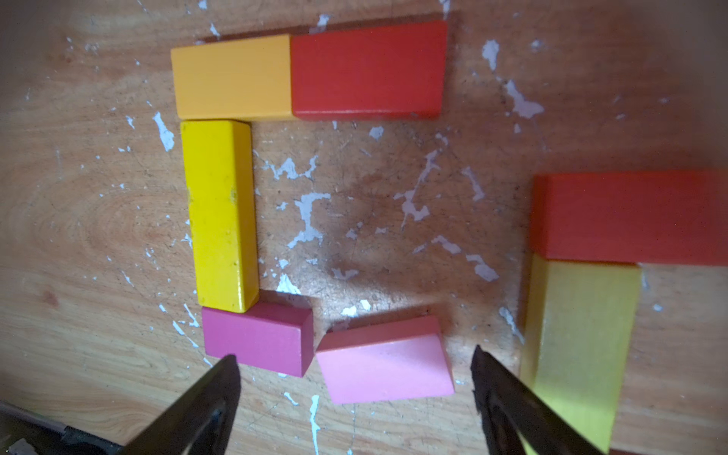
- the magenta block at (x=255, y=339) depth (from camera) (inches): 5.3
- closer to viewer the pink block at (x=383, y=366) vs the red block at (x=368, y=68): red block
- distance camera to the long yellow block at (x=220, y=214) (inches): 5.0
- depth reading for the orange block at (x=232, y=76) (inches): 4.4
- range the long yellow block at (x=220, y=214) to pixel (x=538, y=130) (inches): 5.7
